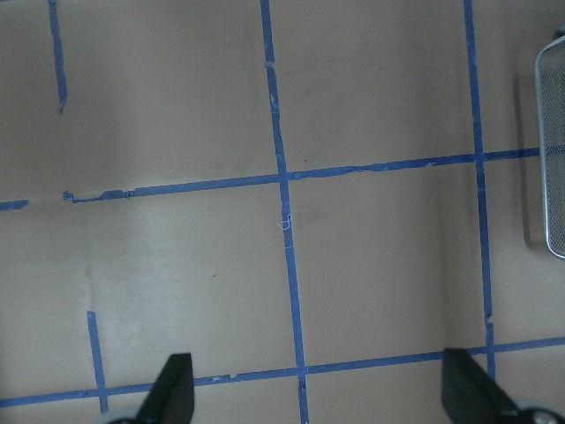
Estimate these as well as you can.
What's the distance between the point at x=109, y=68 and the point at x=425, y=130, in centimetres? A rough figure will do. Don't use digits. thirty-eight centimetres
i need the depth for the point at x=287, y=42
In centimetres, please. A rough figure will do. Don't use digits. forty-seven centimetres
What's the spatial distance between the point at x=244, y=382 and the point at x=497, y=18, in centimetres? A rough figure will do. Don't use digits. fifty-three centimetres
